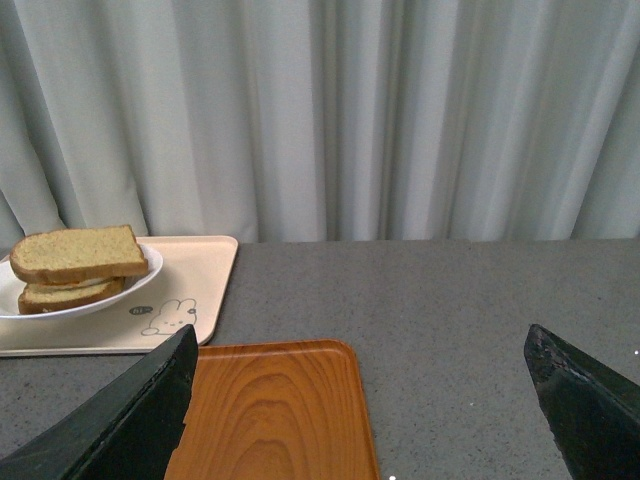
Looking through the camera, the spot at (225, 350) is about 47.3 cm away.
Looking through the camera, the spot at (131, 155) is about 64.3 cm away.
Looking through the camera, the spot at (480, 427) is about 39.2 cm away.
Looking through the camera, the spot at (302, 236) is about 72.5 cm away.
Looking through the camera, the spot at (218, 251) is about 68.8 cm away.
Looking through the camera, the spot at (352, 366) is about 45.4 cm away.
